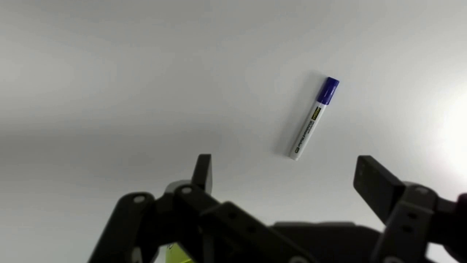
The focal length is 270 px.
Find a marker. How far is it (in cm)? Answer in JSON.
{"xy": [331, 83], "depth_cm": 38.0}
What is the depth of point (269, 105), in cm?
38.4
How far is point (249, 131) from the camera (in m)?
0.394
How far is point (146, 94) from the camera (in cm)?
34.7
